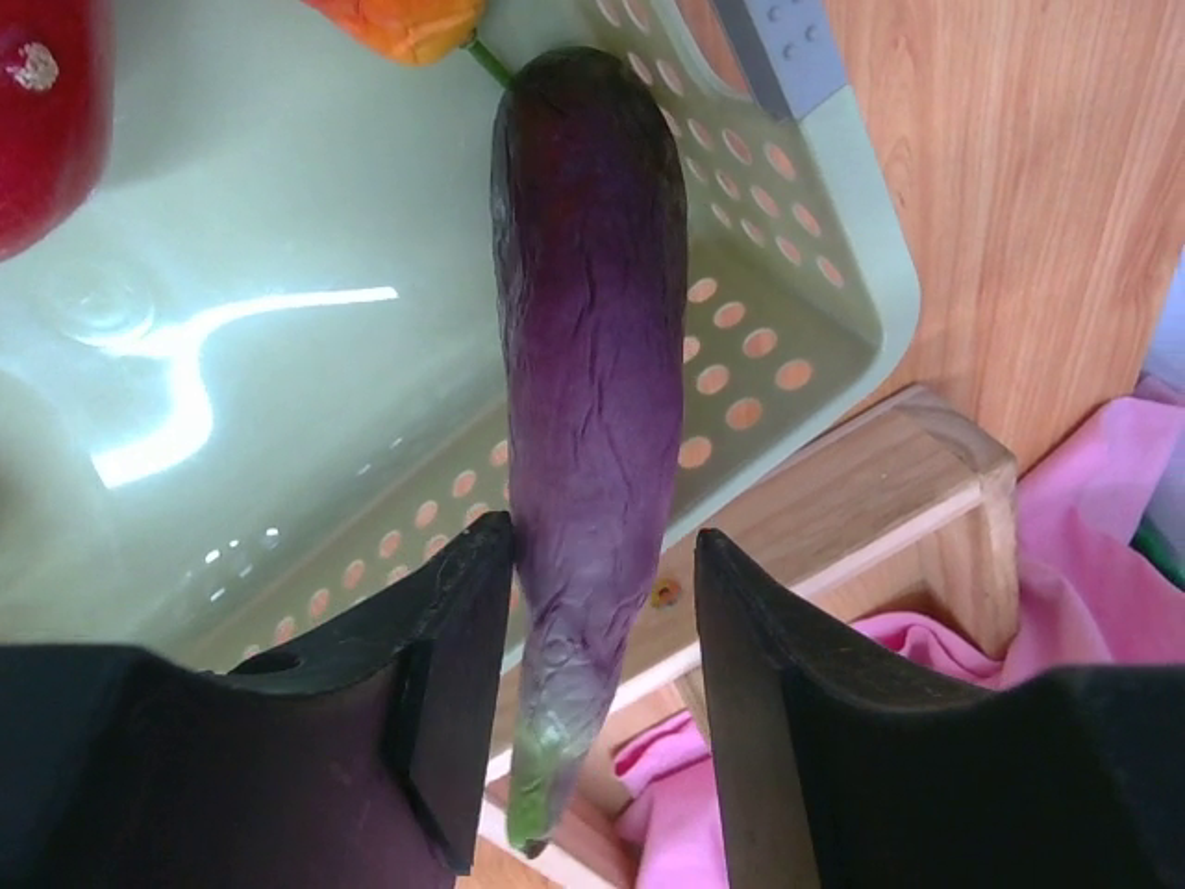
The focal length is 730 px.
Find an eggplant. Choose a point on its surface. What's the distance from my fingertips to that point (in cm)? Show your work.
Where the fingertips would meet: pixel (600, 541), depth ≈ 14.9 cm
Eggplant: pixel (586, 176), depth ≈ 13.0 cm
Ahead = object depth − fingertip depth = 13.0 − 14.9 = -1.9 cm
Right of the fingertips ≈ -0.2 cm
Down from the fingertips ≈ -6.8 cm
Total distance = √(ahead² + right² + down²) = √((-1.9)² + (-0.2)² + (-6.8)²) = 7.1 cm
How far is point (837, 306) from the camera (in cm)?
16.1
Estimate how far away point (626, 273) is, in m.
0.129
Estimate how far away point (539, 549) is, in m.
0.136
